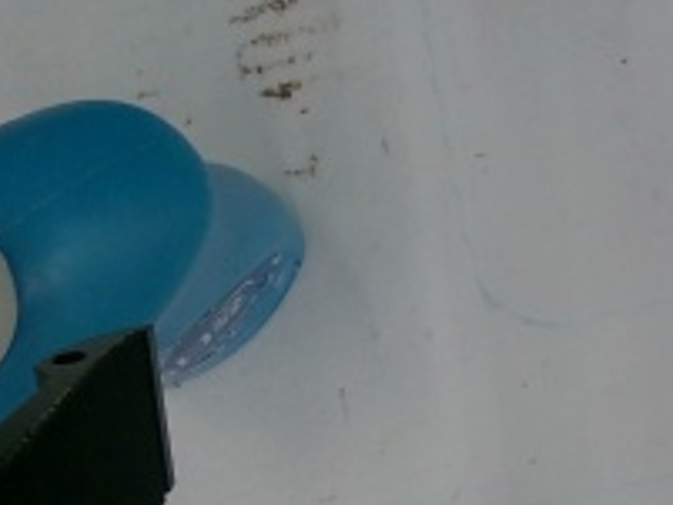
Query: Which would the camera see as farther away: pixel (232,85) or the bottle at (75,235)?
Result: pixel (232,85)
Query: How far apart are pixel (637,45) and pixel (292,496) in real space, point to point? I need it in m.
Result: 0.236 metres
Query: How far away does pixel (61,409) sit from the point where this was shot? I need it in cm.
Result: 7.7 centimetres
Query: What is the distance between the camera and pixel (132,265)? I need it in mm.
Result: 143 millimetres
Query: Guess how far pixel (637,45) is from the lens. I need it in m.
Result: 0.296 metres
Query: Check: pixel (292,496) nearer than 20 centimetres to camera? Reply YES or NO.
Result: NO
